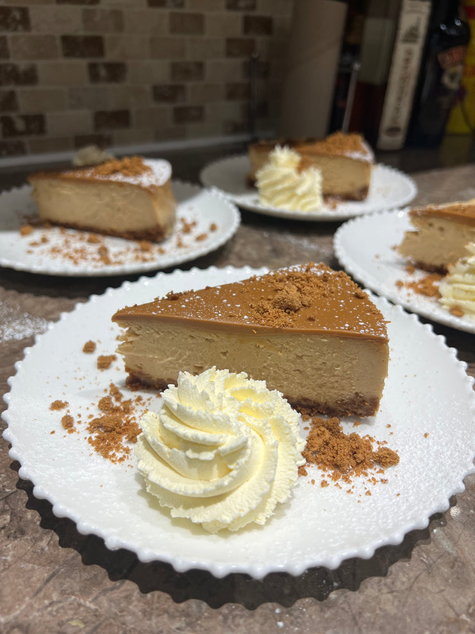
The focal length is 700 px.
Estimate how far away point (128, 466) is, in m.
0.286
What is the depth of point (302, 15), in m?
0.550
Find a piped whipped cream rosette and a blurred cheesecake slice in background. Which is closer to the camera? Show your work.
Piped whipped cream rosette: at (221, 449), depth ≈ 26.9 cm
Blurred cheesecake slice in background: at (109, 198), depth ≈ 44.4 cm
Depths: 26.9 < 44.4
Closer to the camera: piped whipped cream rosette
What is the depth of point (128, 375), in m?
0.333
